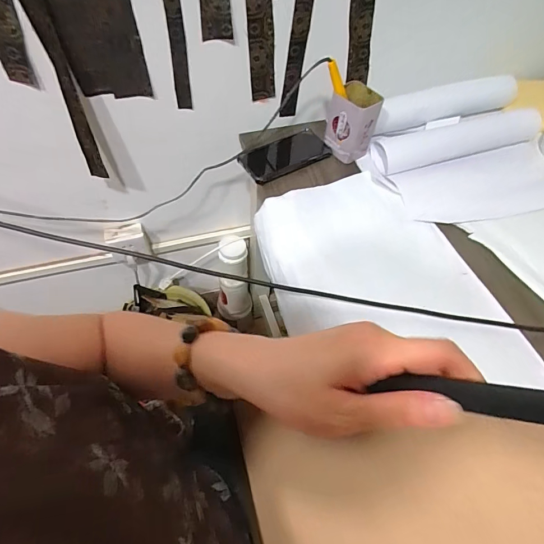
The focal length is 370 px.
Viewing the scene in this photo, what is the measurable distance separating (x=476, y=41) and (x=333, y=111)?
0.318m

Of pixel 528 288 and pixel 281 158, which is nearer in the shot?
pixel 528 288

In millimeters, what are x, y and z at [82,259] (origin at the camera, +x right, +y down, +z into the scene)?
(-478, -33, 925)

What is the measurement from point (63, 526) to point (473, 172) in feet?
2.407

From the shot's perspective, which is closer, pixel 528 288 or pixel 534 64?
pixel 528 288

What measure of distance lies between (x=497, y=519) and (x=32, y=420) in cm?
26.2

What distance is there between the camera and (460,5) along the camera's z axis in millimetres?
662

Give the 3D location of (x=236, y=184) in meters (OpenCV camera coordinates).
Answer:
(-0.083, -0.207, 0.868)

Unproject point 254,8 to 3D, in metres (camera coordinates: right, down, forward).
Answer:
(-0.028, -0.413, 0.568)

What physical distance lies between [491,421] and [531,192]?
617mm

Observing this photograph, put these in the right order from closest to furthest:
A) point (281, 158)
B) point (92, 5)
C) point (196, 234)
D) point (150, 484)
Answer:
1. point (150, 484)
2. point (92, 5)
3. point (281, 158)
4. point (196, 234)

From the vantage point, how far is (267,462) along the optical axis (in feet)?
1.196

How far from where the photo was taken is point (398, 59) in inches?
28.14

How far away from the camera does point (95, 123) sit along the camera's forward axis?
2.213 feet

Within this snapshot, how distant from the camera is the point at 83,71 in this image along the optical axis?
574 mm

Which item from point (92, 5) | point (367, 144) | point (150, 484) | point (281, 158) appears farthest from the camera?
point (281, 158)

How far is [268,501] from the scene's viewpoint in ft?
1.250

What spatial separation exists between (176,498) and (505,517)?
21.4 cm

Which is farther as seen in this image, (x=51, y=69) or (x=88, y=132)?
(x=88, y=132)

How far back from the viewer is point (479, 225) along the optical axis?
60.9cm

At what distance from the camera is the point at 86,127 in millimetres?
616

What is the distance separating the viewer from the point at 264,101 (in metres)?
0.699

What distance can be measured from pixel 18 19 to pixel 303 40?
421 mm
